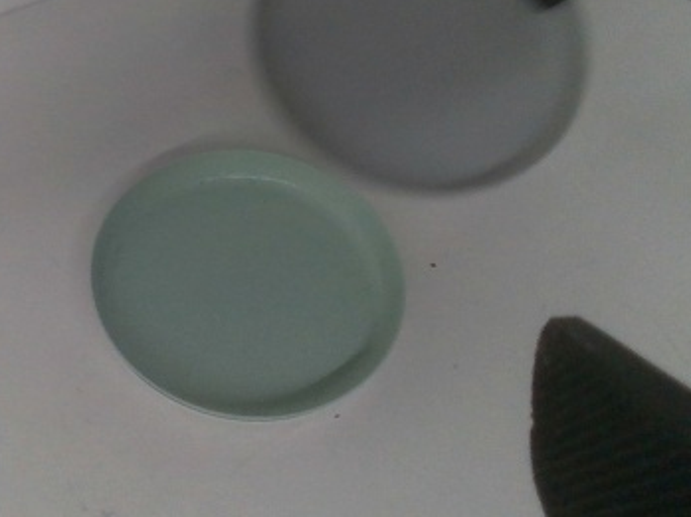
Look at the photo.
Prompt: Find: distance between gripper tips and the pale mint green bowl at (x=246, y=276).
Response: 42.3 cm.

